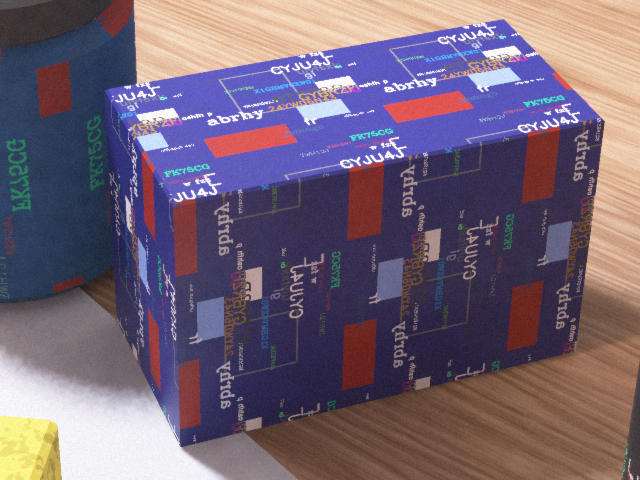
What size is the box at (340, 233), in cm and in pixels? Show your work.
Real span ≈ 14.2 cm
Edge pixels: (114, 273), (595, 188)
Apparent span = √((595 − 114)² + (273 − 188)²) = 488 px
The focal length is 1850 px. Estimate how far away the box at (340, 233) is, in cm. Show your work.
Distance from the camera = focal length × real span ÷ apparent span = 1850 × 14.2 ÷ 488 = 53.8 cm
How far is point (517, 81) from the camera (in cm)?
51.9
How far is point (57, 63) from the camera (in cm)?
51.8
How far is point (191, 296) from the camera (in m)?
0.48
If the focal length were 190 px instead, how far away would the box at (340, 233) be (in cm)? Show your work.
Distance from the camera = focal length × real span ÷ apparent span = 190 × 14.2 ÷ 488 = 5.5 cm
